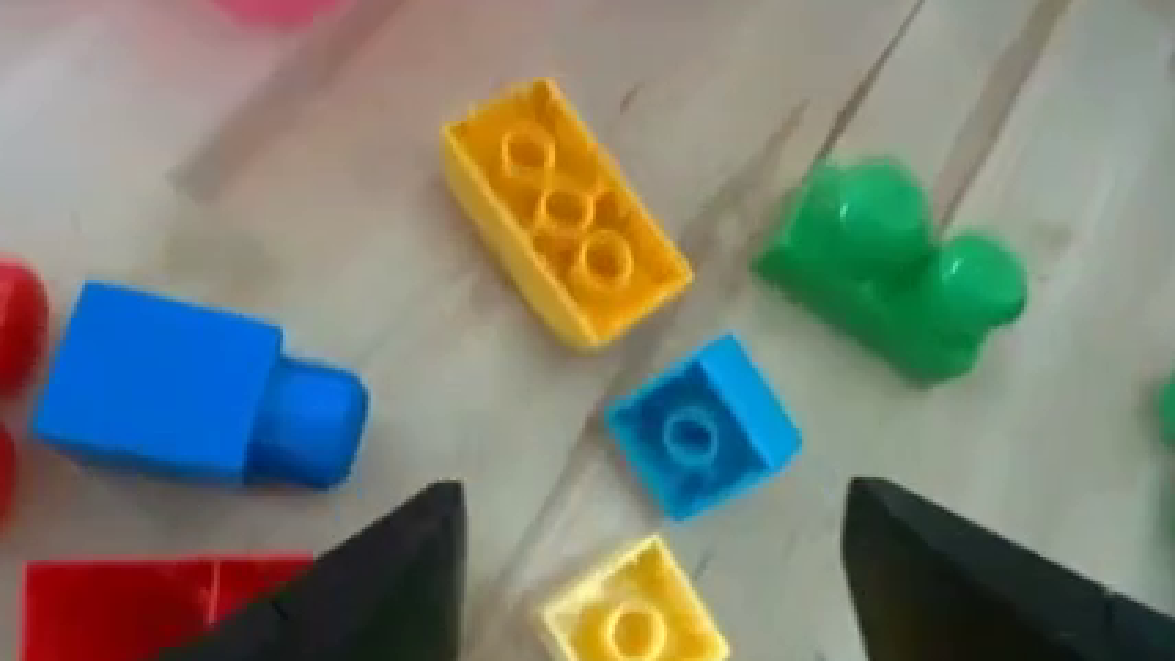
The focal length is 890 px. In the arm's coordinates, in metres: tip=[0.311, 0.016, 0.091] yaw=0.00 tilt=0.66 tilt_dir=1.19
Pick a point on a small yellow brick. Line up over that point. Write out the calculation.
Small yellow brick: pixel (630, 629)
Going straight down, the gripper lands at: (504, 551)
Gap right in the picture ≈ 0.026 m
Gap up in the picture ≈ -0.017 m
Picture right, in the arm's axes = (cos(yaw), sin(yaw)) = (cos(0.00), sin(0.00)) = (1.000, 0.000)
Picture up, in the arm's axes = (-sin(yaw), cos(yaw)) = (0.000, 1.000)
Move = gap right × picture right + gap up × picture up = 0.026 × (1.000, 0.000) + (-0.017) × (0.000, 1.000) = (0.026, -0.017) m
Goal = tip + move = (0.311, 0.016) + (0.026, -0.017) = (0.337, -0.001) m
Length of the move = √(0.026² + (-0.017)²) = 0.031 m
Lined up to begin with (within 0.02 m)? 0.031 ≥ 0.02, so no
